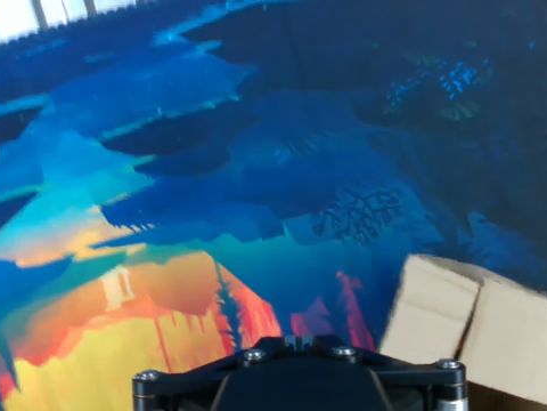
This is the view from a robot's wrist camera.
- Where in the image can you see the box? If it isn't there, say 'absent'.
- (527, 336)
